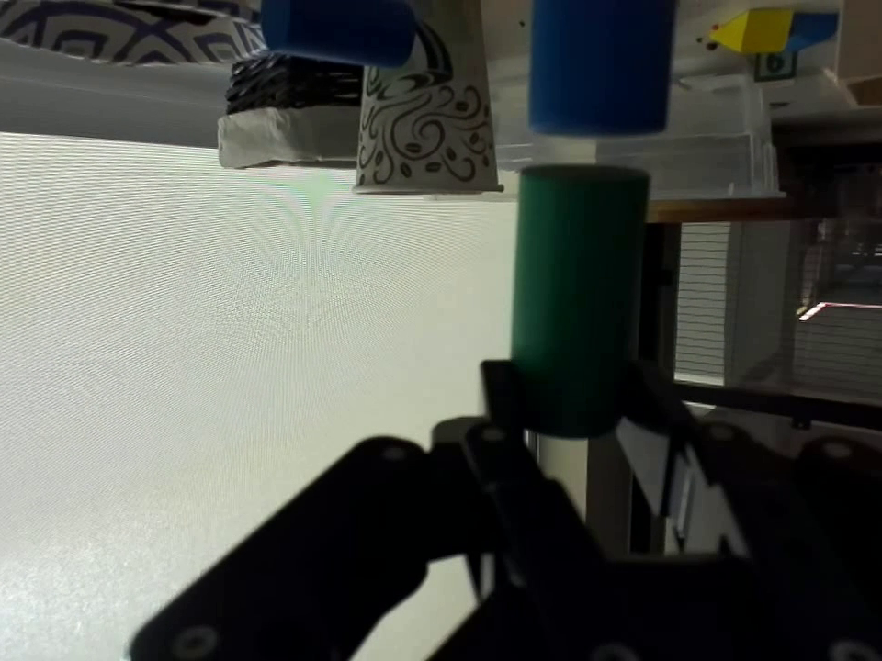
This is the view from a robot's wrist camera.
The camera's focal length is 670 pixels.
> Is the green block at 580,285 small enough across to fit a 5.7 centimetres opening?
yes
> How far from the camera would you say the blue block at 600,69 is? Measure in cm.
about 13.3 centimetres
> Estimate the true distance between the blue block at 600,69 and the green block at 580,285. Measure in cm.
about 4.3 centimetres
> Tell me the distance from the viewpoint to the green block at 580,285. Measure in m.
about 0.143 metres
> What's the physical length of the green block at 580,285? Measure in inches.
about 2.4 inches
